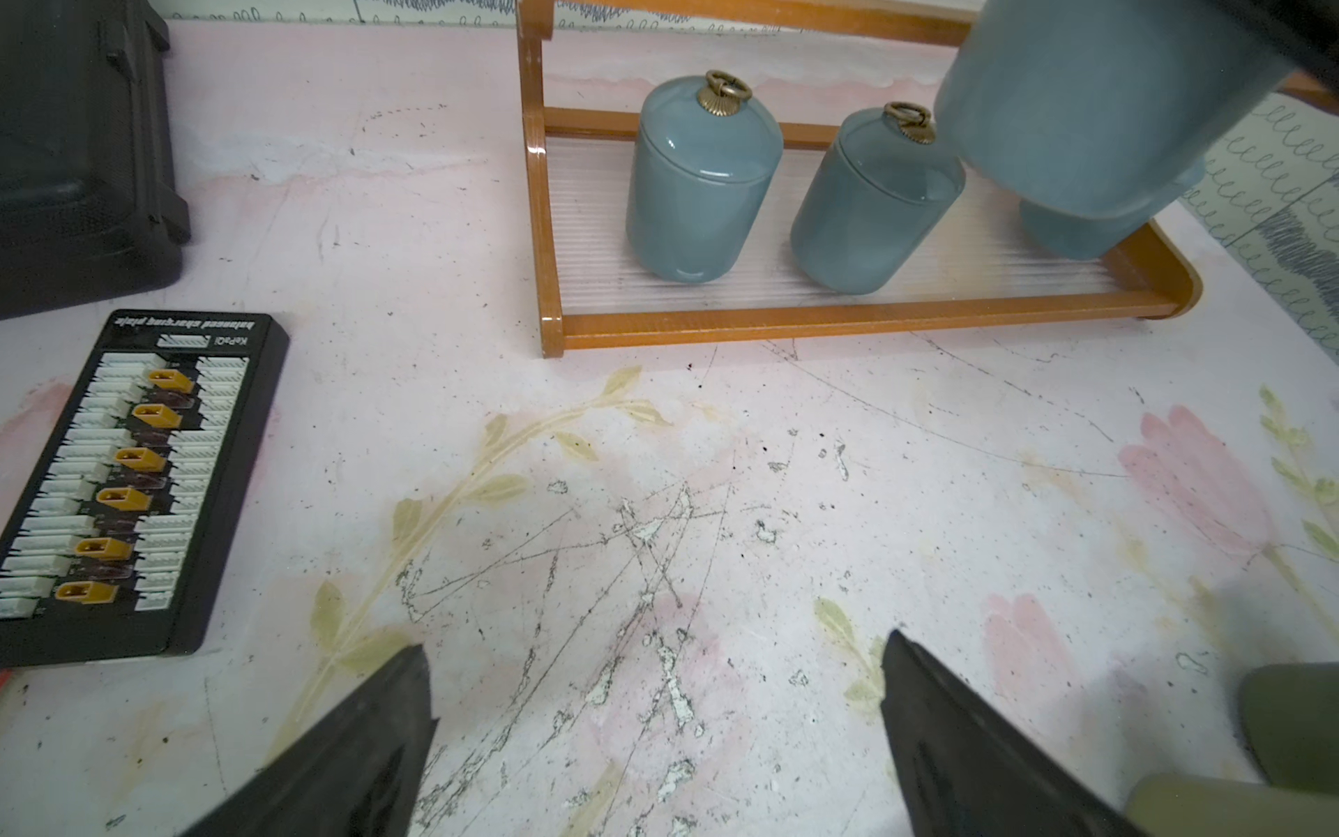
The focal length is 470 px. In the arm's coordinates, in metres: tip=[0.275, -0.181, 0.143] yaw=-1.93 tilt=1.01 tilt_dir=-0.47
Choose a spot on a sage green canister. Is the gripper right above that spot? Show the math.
Sage green canister: pixel (708, 134)
Where the gripper would land: (608, 688)
Error right in the picture ≈ 0.027 m
Error up in the picture ≈ 0.212 m
Picture right, in the arm's axes = (cos(yaw), sin(yaw)) = (cos(-1.93), sin(-1.93)) = (-0.352, -0.936)
Picture up, in the arm's axes = (-sin(yaw), cos(yaw)) = (0.936, -0.352)
Move = error right × picture right + error up × picture up = 0.027 × (-0.352, -0.936) + 0.212 × (0.936, -0.352) = (0.189, -0.100) m
Goal = tip + move = (0.275, -0.181) + (0.189, -0.100) = (0.464, -0.281) m
Distance to move = √(0.189² + (-0.100)²) = 0.214 m
Lined up (within 0.02 m)? 0.214 ≥ 0.02, so no
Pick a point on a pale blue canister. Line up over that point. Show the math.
Pale blue canister: pixel (1071, 236)
Where the gripper would land: (608, 688)
Error right in the picture ≈ 0.334 m
Error up in the picture ≈ 0.280 m
Picture right, in the arm's axes = (cos(yaw), sin(yaw)) = (cos(-1.93), sin(-1.93)) = (-0.352, -0.936)
Picture up, in the arm's axes = (-sin(yaw), cos(yaw)) = (0.936, -0.352)
Move = error right × picture right + error up × picture up = 0.334 × (-0.352, -0.936) + 0.280 × (0.936, -0.352) = (0.145, -0.411) m
Goal = tip + move = (0.275, -0.181) + (0.145, -0.411) = (0.420, -0.592) m
Distance to move = √(0.145² + (-0.411)²) = 0.436 m
Lined up before moving (within 0.02 m)? 0.436 ≥ 0.02, so no
